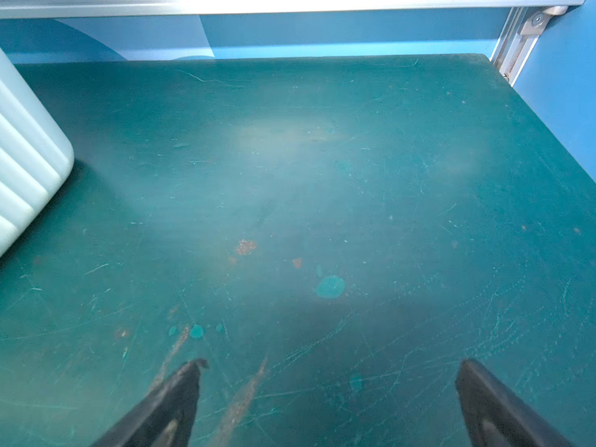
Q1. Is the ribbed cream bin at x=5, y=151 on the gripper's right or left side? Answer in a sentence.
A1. From the hand's current position, the ribbed cream bin is to the left.

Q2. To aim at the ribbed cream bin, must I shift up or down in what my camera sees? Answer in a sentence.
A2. Judging by the wrist camera, the tool tip reaches alignment with the ribbed cream bin by moving up.

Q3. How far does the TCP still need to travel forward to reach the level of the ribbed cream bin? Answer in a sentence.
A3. Along where the gripper points, the separation between its tips and the ribbed cream bin is 12.4cm.

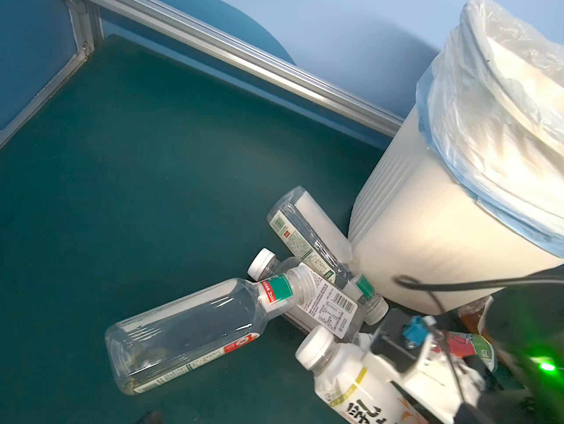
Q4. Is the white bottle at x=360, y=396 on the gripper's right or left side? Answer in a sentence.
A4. From the hand's current position, the white bottle at x=360, y=396 is to the right.

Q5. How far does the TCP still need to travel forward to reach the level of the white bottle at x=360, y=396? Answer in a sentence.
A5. Along where the gripper points, the separation between its tips and the white bottle at x=360, y=396 is 11.2cm.

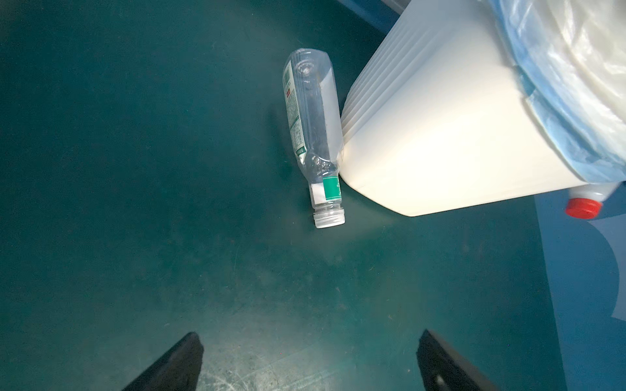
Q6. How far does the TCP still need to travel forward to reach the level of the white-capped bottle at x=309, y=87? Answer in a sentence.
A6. Along where the gripper points, the separation between its tips and the white-capped bottle at x=309, y=87 is 24.1cm.

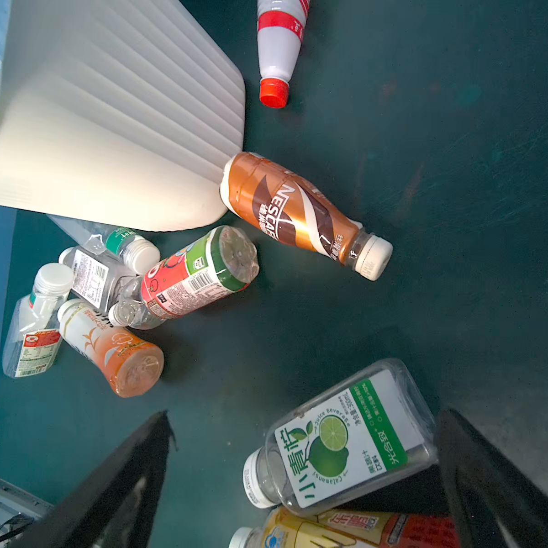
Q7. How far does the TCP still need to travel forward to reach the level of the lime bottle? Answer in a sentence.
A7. Along where the gripper points, the separation between its tips and the lime bottle is 7.5cm.

